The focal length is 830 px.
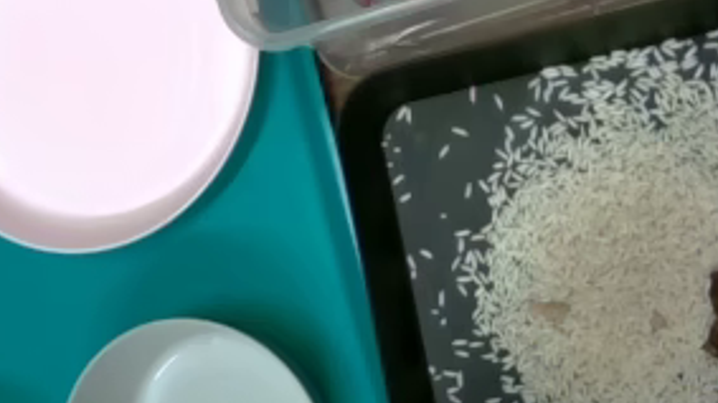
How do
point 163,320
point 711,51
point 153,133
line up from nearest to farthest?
point 711,51 → point 163,320 → point 153,133

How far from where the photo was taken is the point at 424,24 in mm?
298

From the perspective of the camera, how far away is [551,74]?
13.60 inches

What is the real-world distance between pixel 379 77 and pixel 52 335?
0.21 m

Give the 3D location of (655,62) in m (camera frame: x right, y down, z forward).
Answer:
(0.119, -0.056, 0.335)

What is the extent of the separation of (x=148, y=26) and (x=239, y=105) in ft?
0.21

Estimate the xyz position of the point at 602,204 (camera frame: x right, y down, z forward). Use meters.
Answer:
(0.099, 0.001, 0.340)

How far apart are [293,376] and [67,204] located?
0.14m

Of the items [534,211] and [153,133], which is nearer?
[534,211]

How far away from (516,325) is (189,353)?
14.7 centimetres

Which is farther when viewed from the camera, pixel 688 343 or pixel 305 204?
pixel 305 204

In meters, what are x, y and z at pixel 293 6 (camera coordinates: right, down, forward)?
(-0.026, -0.077, 0.324)

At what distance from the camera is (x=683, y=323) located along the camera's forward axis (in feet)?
1.09

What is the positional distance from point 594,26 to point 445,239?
0.11 metres

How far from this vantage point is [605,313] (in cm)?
34.1

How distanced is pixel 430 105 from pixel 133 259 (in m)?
0.16

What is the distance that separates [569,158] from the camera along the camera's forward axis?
1.129 ft

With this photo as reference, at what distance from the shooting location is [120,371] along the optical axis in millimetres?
368

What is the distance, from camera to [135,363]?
370mm

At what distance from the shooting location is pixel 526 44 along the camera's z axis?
1.103 feet

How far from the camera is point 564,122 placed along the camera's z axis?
0.34 m

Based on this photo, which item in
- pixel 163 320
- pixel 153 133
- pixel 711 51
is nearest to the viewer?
pixel 711 51
